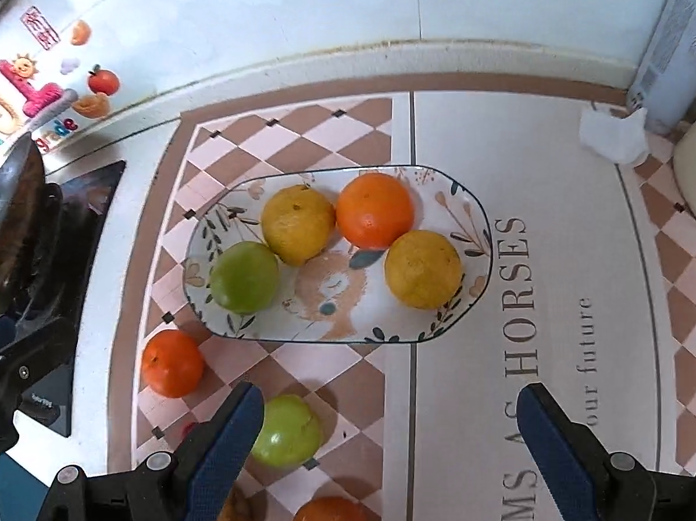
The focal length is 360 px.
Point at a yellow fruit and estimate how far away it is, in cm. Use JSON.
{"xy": [421, 263], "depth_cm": 24.5}
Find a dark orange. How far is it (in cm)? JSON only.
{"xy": [173, 360], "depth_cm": 26.1}
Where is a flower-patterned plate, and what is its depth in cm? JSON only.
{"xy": [338, 297], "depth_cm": 29.7}
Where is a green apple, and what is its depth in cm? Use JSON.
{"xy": [289, 438], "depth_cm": 23.0}
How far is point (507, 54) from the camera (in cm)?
34.0
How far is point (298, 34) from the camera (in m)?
0.33
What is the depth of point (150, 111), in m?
0.40
